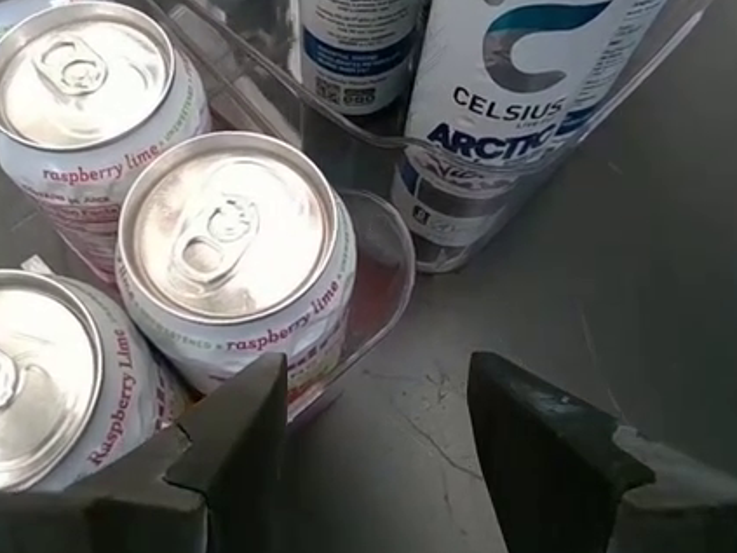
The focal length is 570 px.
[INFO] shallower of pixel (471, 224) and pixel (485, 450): Pixel (485, 450).
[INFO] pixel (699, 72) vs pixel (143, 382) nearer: Pixel (143, 382).
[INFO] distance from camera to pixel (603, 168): 0.318 m.
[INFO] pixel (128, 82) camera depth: 0.151 m.
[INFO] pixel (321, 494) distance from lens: 0.236 m.
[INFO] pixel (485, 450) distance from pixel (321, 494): 0.157 m.
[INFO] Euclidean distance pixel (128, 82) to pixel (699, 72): 0.340 m.
